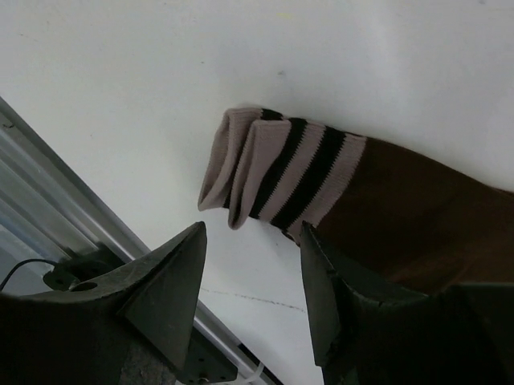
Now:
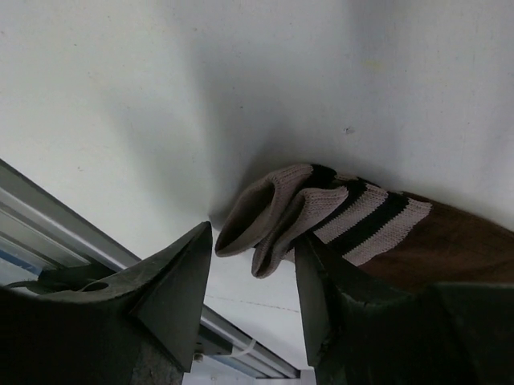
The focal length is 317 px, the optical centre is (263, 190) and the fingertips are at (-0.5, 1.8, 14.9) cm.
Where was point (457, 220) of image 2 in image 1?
[393, 152]
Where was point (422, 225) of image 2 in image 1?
[365, 160]
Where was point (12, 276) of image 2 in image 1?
[31, 265]
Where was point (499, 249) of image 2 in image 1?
[439, 180]
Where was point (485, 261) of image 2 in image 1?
[433, 196]
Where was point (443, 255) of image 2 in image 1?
[394, 193]
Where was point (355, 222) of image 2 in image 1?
[308, 162]
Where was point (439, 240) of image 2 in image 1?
[384, 174]
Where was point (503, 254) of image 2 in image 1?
[446, 187]
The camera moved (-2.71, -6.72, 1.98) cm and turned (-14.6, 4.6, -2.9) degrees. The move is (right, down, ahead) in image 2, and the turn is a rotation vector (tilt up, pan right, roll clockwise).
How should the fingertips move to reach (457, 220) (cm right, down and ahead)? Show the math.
Same point in image 1: (393, 152)
Lens distortion: small
Corrected for the turn = (393, 152) rotated by (14.6, -4.6, 2.9) degrees = (375, 75)
Disparity in y = 75 - 220 = -145 px
Pixels from centre = 75 - 190 = -115 px
Depth = (focal length · move down - pixels from centre · move ahead) / disparity = (317 · (-6.72) - (-115) · 1.98) / (-145) = (-2130.24 - (-227.7)) / (-145) = -1902.54 / (-145) = 13.1 cm
Right of the camera = (x - centre x) · depth / focal length = (457 - 263) · 13.1 / 317 = 8.0 cm
Down from the camera = (y - centre y) · depth / focal length = (220 - 190) · 13.1 / 317 = 1.2 cm
Offset = (right, down, depth) - fingertips = (8.0, 1.2, 13.1) - (-0.5, 1.8, 14.9) = (8.5, -0.6, -1.8) cm
Would the fingertips close on that exact spot? no
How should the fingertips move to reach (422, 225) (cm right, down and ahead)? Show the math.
Same point in image 1: (365, 160)
Lens distortion: small
Corrected for the turn = (365, 160) rotated by (14.6, -4.6, 2.9) degrees = (346, 81)
Disparity in y = 81 - 225 = -144 px
Pixels from centre = 81 - 190 = -109 px
Depth = (focal length · move down - pixels from centre · move ahead) / disparity = (317 · (-6.72) - (-109) · 1.98) / (-144) = (-2130.24 - (-215.82)) / (-144) = -1914.42 / (-144) = 13.3 cm
Right of the camera = (x - centre x) · depth / focal length = (422 - 263) · 13.3 / 317 = 6.7 cm
Down from the camera = (y - centre y) · depth / focal length = (225 - 190) · 13.3 / 317 = 1.5 cm
Offset = (right, down, depth) - fingertips = (6.7, 1.5, 13.3) - (-0.5, 1.8, 14.9) = (7.2, -0.3, -1.6) cm
Would the fingertips close on that exact spot? no
